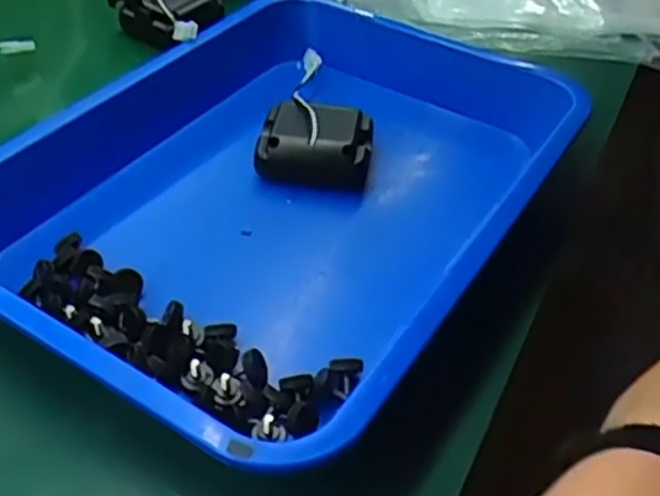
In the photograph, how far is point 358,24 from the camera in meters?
0.56

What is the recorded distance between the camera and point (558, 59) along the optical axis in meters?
0.66

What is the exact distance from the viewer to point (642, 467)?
232 millimetres

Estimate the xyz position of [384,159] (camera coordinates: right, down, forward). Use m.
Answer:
(0.037, -0.060, 0.505)

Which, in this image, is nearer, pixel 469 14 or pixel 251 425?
pixel 251 425

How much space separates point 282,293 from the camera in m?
0.41

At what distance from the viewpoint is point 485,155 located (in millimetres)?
513

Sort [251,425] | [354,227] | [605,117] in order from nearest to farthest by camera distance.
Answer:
[251,425], [354,227], [605,117]

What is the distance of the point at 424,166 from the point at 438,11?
9.31 inches

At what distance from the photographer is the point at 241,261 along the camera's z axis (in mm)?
425

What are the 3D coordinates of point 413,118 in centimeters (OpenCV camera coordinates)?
(6.2, -9.6, 55.3)

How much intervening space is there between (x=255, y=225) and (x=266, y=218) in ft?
0.03

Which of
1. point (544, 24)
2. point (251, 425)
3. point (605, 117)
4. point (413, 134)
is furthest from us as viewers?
point (605, 117)

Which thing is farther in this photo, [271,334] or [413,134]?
[413,134]

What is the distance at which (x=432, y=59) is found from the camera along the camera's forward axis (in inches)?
21.70

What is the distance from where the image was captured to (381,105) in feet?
1.84

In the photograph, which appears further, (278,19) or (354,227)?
(278,19)

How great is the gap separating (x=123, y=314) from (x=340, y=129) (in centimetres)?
18.2

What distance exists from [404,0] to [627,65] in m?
0.20

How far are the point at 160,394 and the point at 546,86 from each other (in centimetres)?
34.3

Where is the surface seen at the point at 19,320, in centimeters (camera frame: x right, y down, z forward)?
(-13.9, 3.2, 32.8)

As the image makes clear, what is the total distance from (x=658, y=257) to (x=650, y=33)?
40.1 centimetres

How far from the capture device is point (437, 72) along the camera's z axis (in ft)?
1.80
